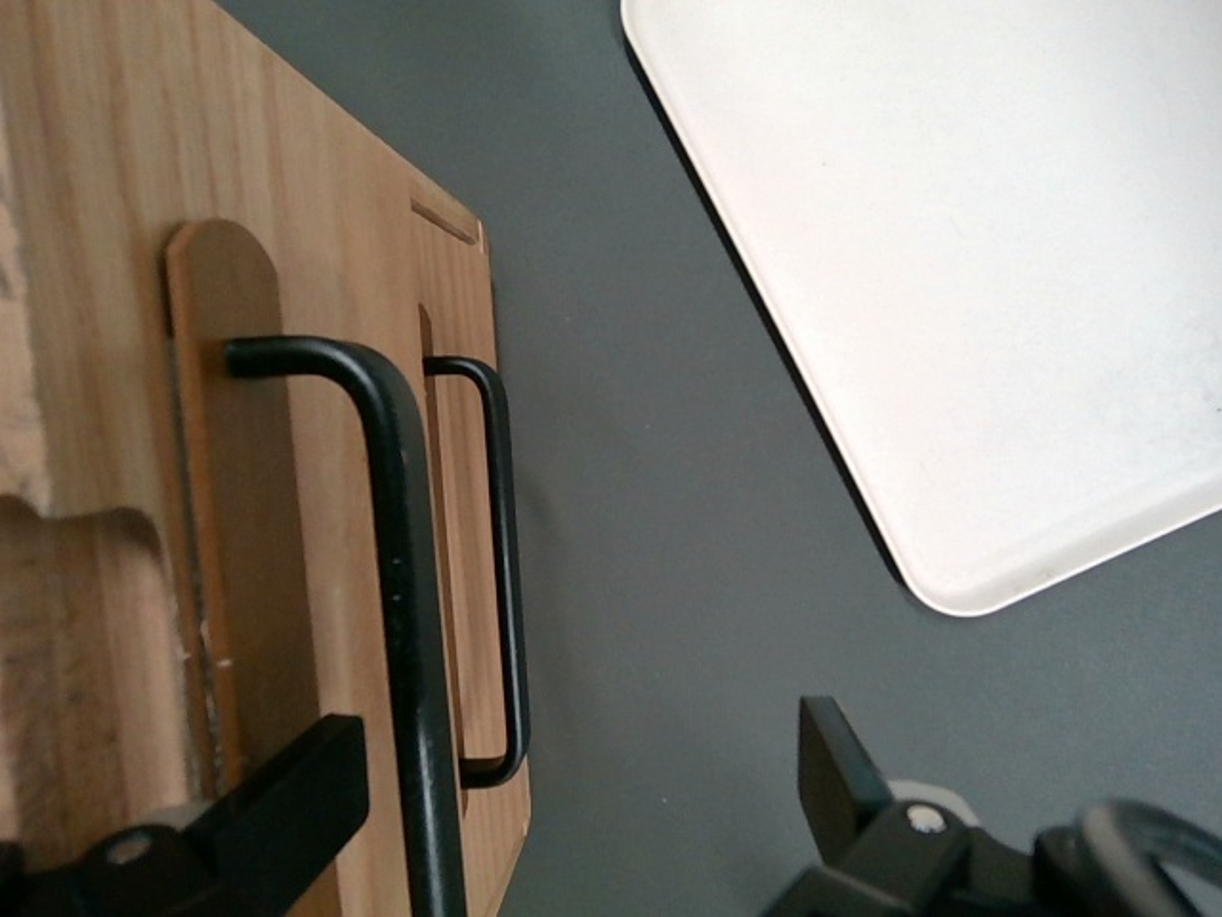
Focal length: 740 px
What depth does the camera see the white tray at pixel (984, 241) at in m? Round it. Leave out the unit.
0.37
